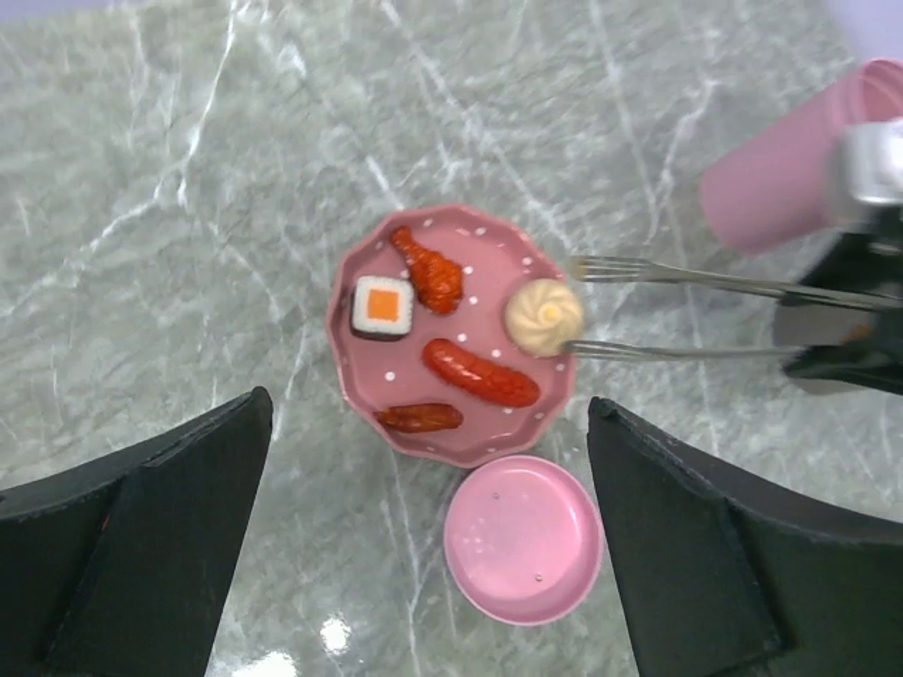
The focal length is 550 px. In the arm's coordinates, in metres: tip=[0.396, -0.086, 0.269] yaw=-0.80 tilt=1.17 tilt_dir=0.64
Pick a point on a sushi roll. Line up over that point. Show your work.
Sushi roll: at (384, 299)
Where the gripper would land: (331, 459)
Error right in the picture ≈ 0.025 m
Error up in the picture ≈ 0.107 m
Picture right, in the arm's axes = (cos(yaw), sin(yaw)) = (cos(-0.80), sin(-0.80)) = (0.697, -0.717)
Picture up, in the arm's axes = (-sin(yaw), cos(yaw)) = (0.717, 0.697)
Move = error right · picture right + error up · picture up = 0.025 · (0.697, -0.717) + 0.107 · (0.717, 0.697) = (0.094, 0.057) m
Target = tip + move = (0.396, -0.086) + (0.094, 0.057) = (0.490, -0.029) m
Distance to move = √(0.094² + 0.057²) = 0.110 m
Lined up to begin with (within 0.02 m)? 0.110 ≥ 0.02, so no
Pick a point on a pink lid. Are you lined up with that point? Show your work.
Pink lid: at (525, 539)
Where the gripper would land: (331, 459)
Error right in the picture ≈ 0.143 m
Error up in the picture ≈ -0.052 m
Picture right, in the arm's axes = (cos(yaw), sin(yaw)) = (cos(-0.80), sin(-0.80)) = (0.697, -0.717)
Picture up, in the arm's axes = (-sin(yaw), cos(yaw)) = (0.717, 0.697)
Move = error right · picture right + error up · picture up = 0.143 · (0.697, -0.717) + (-0.052) · (0.717, 0.697) = (0.062, -0.139) m
Target = tip + move = (0.396, -0.086) + (0.062, -0.139) = (0.458, -0.225) m
Distance to move = √(0.062² + (-0.139)²) = 0.152 m
Lined up (within 0.02 m)? 0.152 ≥ 0.02, so no
